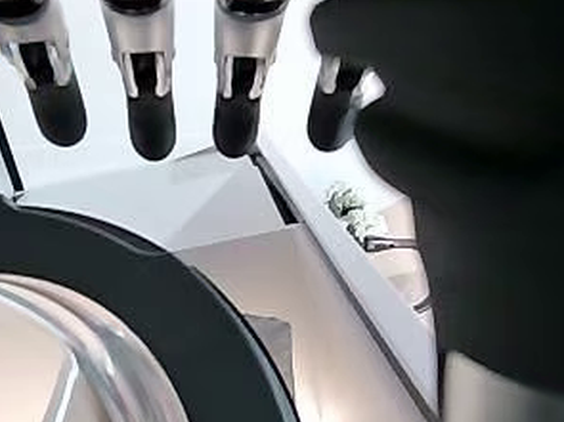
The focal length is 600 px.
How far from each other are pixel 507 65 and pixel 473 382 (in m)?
0.035

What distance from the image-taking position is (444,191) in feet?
0.214

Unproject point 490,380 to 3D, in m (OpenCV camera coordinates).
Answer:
(0.023, 0.019, 0.071)

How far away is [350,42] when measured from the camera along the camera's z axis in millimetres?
67

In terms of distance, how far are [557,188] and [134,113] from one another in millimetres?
140

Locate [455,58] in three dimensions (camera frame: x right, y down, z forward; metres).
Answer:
(0.015, -0.013, 0.060)

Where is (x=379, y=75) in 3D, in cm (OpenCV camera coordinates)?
(0.9, -1.3, 6.6)

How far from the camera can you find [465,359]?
7.2 centimetres

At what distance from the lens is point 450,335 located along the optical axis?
0.072 metres

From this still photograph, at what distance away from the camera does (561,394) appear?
0.221 ft

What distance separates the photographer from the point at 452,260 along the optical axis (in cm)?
6.9

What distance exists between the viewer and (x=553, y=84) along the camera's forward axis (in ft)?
0.187

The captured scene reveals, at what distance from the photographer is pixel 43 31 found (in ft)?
0.435

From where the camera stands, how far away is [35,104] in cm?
15.6
